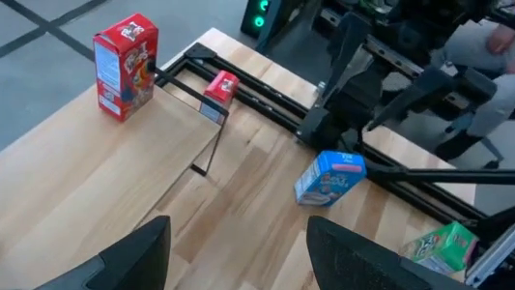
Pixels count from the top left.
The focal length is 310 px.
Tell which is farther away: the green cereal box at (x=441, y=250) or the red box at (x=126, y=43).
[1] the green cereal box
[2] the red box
1
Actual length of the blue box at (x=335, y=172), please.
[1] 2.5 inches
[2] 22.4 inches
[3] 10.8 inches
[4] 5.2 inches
4
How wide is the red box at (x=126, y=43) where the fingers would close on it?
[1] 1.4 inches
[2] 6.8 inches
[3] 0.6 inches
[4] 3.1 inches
4
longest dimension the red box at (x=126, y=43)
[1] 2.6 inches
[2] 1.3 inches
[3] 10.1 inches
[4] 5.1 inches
4
